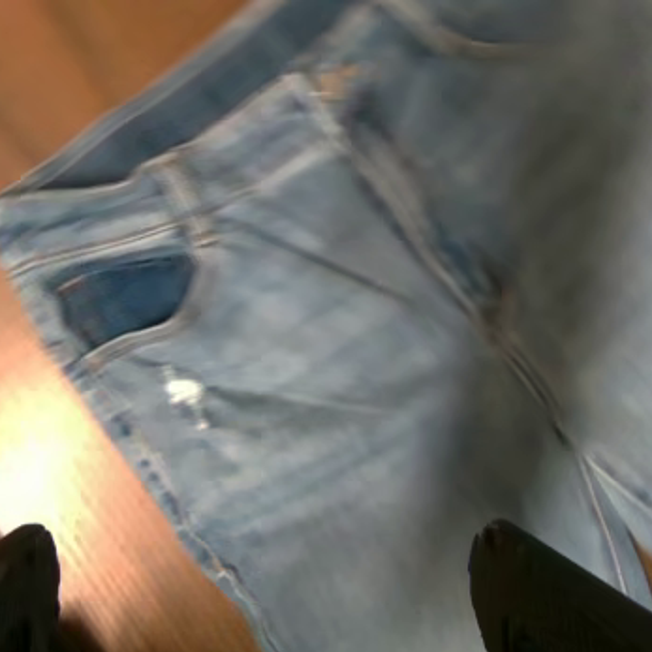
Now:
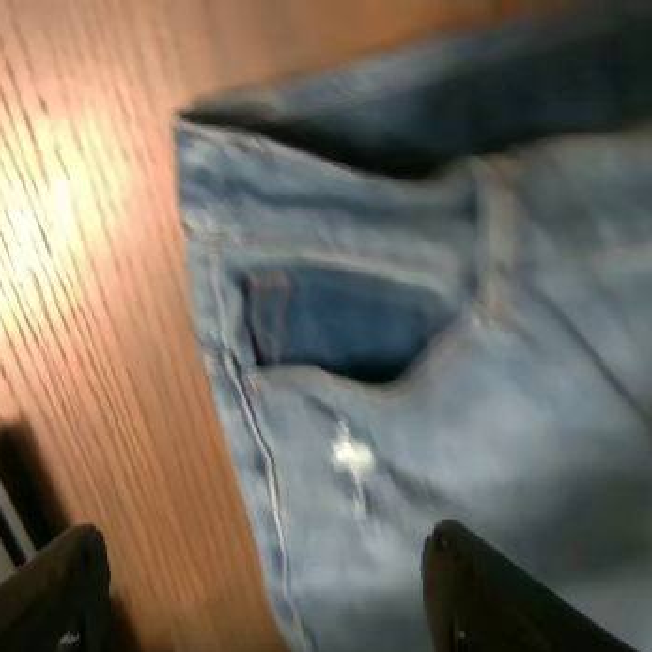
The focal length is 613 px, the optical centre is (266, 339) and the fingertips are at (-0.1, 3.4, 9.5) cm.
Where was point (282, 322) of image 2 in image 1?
[94, 311]
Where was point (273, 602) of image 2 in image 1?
[190, 552]
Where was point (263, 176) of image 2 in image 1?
[36, 215]
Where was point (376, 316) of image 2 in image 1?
[152, 286]
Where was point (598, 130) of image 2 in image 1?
[212, 121]
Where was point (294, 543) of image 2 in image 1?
[174, 480]
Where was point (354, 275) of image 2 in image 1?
[116, 255]
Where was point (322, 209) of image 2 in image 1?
[78, 220]
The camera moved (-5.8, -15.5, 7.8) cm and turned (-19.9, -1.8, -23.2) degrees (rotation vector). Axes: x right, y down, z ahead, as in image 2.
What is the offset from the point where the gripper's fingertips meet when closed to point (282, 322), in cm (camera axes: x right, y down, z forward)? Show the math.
In image 1: (94, 311)
Lens distortion: small
Corrected for the turn = (94, 311) rotated by (19.9, 1.8, 23.2) degrees = (171, 21)
Shift in y = 21 - 322 = -301 px
Pixels from centre = 21 - 339 = -318 px
Depth = (focal length · move down - pixels from centre · move ahead) / shift = (613 · (-15.5) - (-318) · 7.8) / (-301) = (-9501.5 - (-2480.4)) / (-301) = -7021.1 / (-301) = 23.3 cm
Right of the camera = (x - centre x) · depth / focal length = (282 - 266) · 23.3 / 613 = 0.6 cm
Down from the camera = (y - centre y) · depth / focal length = (322 - 339) · 23.3 / 613 = -0.6 cm
From the fingertips = (right, down, depth) - fingertips = (0.6, -0.6, 23.3) - (-0.1, 3.4, 9.5) = (0.7, -4.0, 13.8) cm
If I closed now, would that point be between the fingertips? no
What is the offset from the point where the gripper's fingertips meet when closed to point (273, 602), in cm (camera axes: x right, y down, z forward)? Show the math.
In image 1: (190, 552)
Lens distortion: small
Corrected for the turn = (190, 552) rotated by (19.9, 1.8, 23.2) degrees = (180, 296)
Shift in y = 296 - 602 = -306 px
Pixels from centre = 296 - 339 = -43 px
Depth = (focal length · move down - pixels from centre · move ahead) / shift = (613 · (-15.5) - (-43) · 7.8) / (-306) = (-9501.5 - (-335.4)) / (-306) = -9166.1 / (-306) = 30.0 cm
Right of the camera = (x - centre x) · depth / focal length = (273 - 266) · 30.0 / 613 = 0.3 cm
Down from the camera = (y - centre y) · depth / focal length = (602 - 339) · 30.0 / 613 = 12.9 cm
From the fingertips = (right, down, depth) - fingertips = (0.3, 12.9, 30.0) - (-0.1, 3.4, 9.5) = (0.4, 9.5, 20.5) cm
If I closed now, would that point be between the fingertips? no
